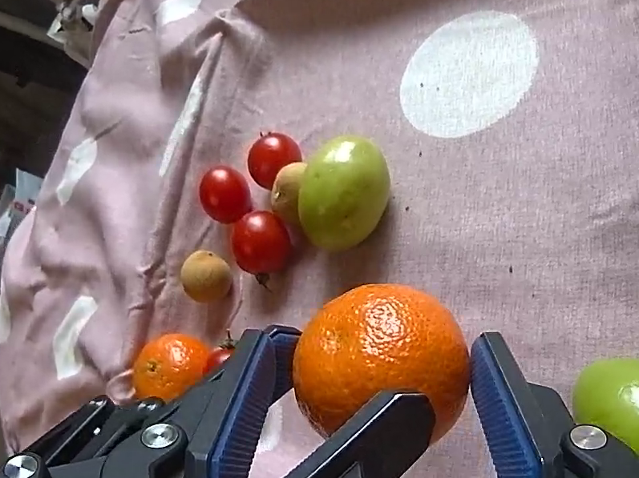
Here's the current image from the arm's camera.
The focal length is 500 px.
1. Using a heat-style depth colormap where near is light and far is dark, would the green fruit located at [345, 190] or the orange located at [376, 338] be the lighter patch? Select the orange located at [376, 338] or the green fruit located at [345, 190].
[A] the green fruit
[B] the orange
B
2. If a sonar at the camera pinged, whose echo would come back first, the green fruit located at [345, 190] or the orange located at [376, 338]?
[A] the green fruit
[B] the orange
B
